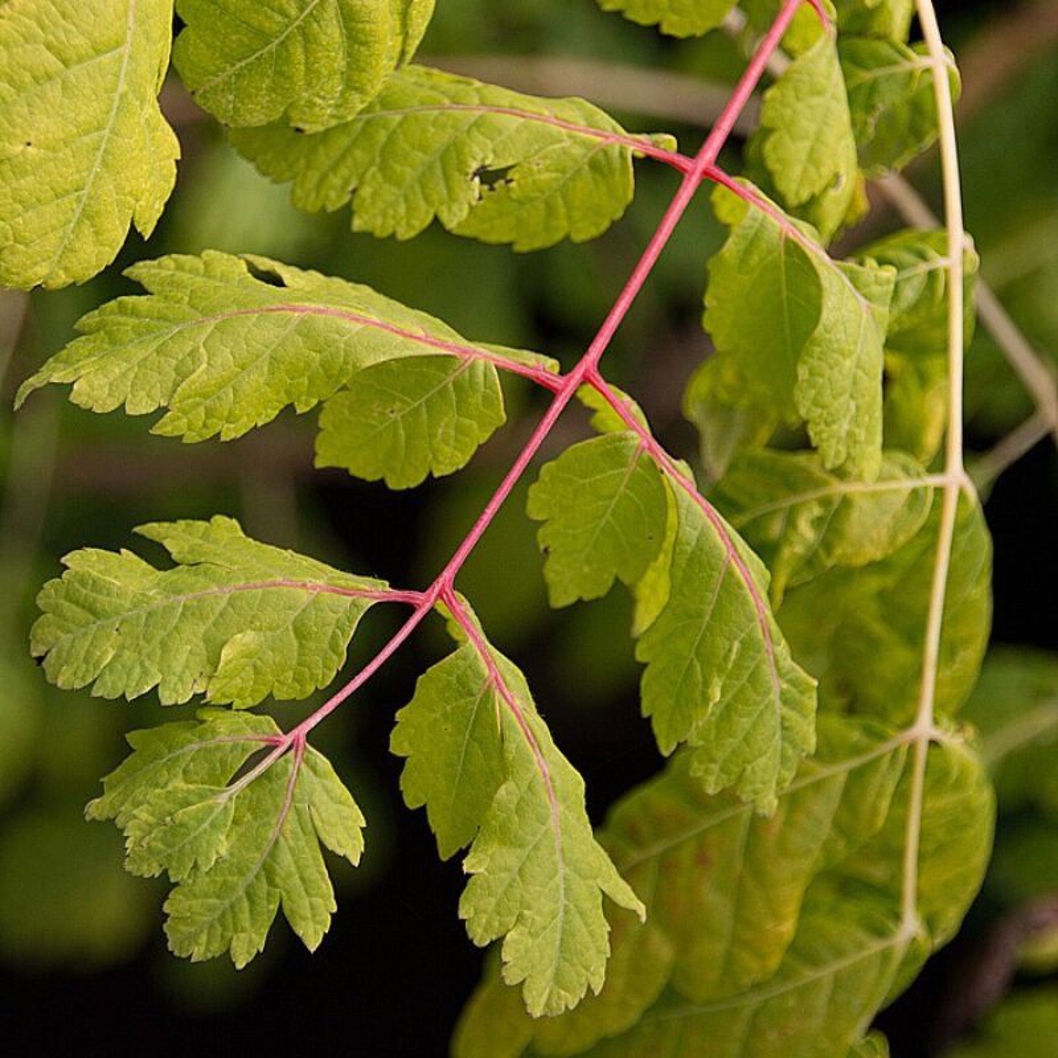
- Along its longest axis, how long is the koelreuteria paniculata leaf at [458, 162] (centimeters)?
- That's around 6.1 centimetres.
